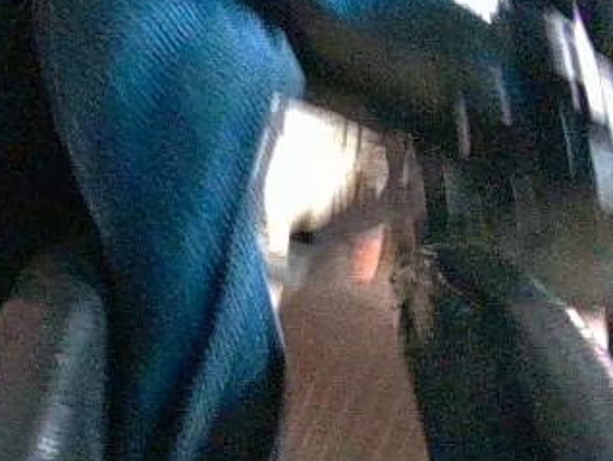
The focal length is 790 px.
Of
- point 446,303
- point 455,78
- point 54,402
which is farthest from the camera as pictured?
point 455,78

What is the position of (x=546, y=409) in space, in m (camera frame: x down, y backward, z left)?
(0.015, -0.069, -0.020)

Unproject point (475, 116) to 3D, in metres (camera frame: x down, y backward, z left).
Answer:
(-0.017, -0.124, -0.025)

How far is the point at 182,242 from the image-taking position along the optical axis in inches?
3.08

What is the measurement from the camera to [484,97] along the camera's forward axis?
122mm

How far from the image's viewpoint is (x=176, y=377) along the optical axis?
7.8 cm

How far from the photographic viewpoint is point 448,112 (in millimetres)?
122

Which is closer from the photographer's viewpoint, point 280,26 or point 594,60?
point 280,26

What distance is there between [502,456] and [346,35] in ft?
0.182

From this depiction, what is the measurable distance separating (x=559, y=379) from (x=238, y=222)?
0.108ft

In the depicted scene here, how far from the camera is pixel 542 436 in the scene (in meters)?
0.068

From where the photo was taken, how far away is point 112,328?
0.256 ft

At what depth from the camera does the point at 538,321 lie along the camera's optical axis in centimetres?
7.6

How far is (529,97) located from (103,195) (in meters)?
0.075

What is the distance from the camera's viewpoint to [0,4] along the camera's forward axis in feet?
0.281

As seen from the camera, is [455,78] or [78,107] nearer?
[78,107]

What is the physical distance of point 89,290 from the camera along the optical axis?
7.7 cm

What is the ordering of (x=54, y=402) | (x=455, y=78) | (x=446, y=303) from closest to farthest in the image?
(x=54, y=402) → (x=446, y=303) → (x=455, y=78)

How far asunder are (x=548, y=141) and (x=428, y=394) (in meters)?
0.059

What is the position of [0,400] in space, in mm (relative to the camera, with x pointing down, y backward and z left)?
(14, -63, 25)

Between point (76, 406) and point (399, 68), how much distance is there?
0.067m

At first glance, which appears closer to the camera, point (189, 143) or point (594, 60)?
point (189, 143)
